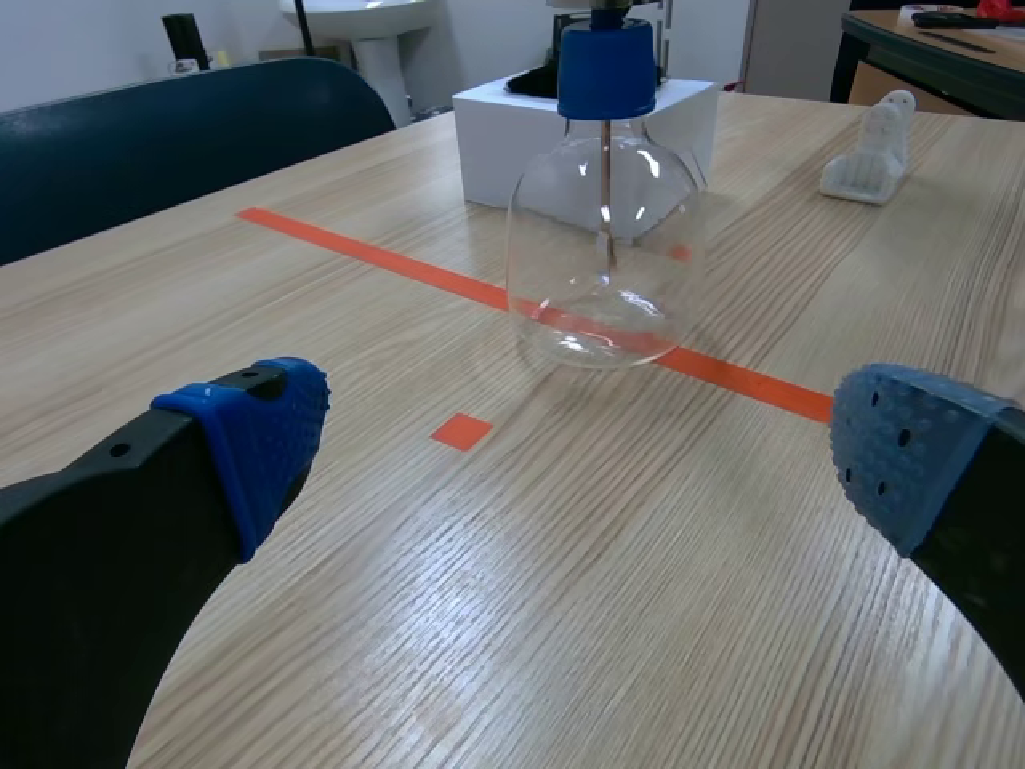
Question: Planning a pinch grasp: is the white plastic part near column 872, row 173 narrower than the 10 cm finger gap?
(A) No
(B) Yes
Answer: B

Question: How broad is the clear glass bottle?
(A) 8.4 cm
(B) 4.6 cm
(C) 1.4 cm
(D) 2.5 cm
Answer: A

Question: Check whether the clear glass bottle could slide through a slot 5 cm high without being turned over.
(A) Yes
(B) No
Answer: B

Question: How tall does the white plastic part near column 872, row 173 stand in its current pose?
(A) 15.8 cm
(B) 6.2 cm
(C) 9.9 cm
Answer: B

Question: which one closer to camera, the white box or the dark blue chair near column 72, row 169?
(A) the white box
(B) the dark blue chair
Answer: A

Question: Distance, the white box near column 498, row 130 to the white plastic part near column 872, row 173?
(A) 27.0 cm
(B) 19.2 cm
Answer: A

